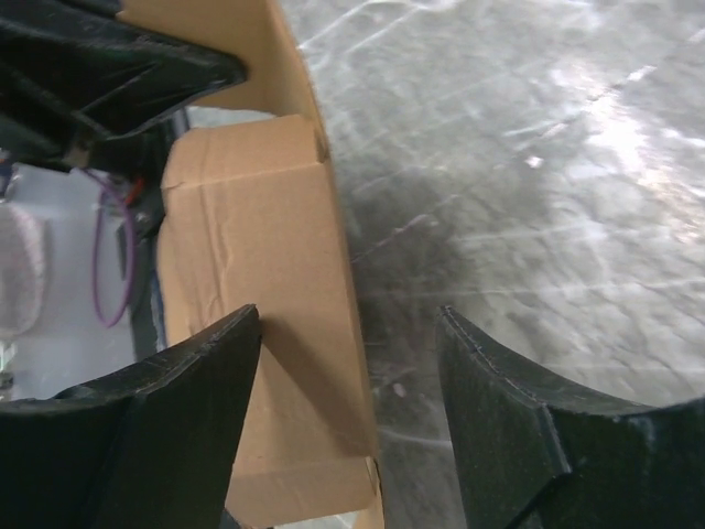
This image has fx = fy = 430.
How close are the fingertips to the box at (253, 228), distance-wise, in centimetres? 4.4
